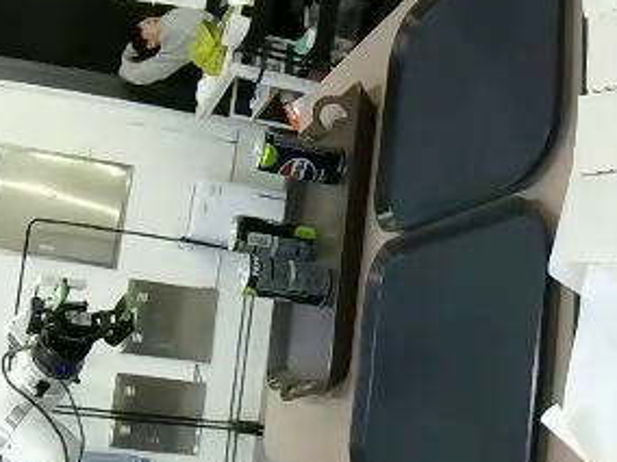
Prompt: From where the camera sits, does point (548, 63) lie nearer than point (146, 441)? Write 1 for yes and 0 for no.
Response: 1

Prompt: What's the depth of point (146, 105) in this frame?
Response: around 15 feet

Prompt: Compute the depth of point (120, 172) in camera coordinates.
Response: around 14 feet

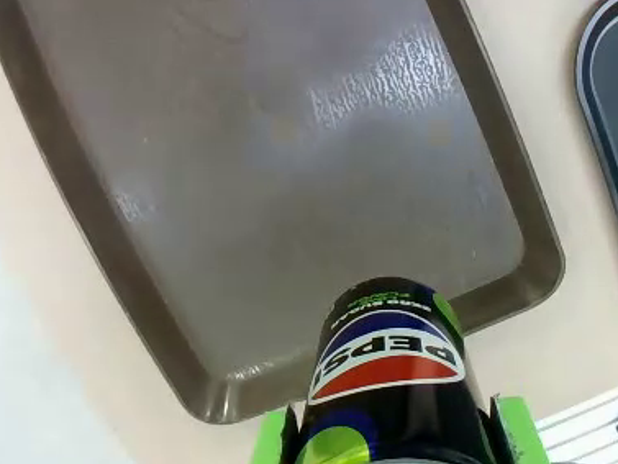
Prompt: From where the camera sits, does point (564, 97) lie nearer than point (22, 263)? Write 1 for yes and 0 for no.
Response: 1

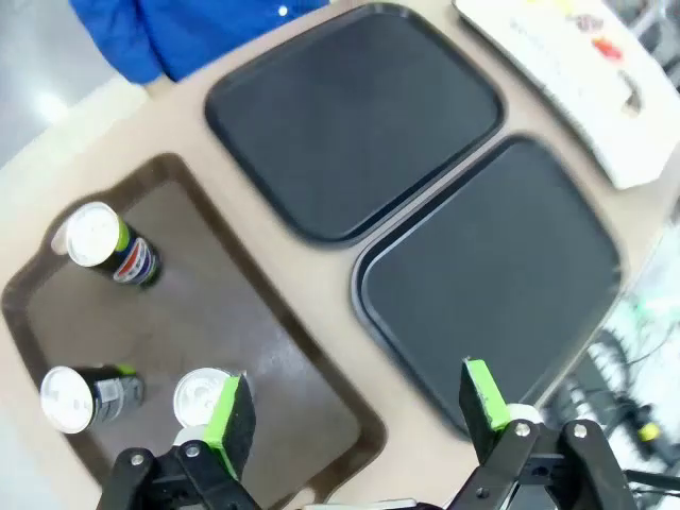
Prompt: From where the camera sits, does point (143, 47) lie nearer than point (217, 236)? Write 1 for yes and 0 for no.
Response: 0

